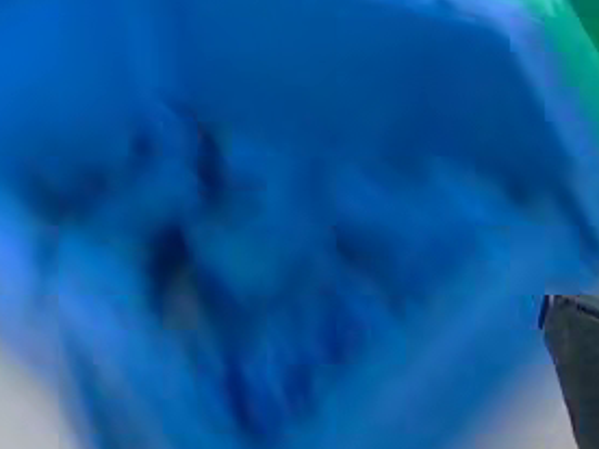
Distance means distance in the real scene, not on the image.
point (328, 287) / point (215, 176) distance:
56 millimeters
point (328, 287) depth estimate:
217 millimeters
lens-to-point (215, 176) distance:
252 millimeters
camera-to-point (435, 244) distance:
197 millimeters
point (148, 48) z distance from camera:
258 millimeters
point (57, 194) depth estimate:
247 millimeters
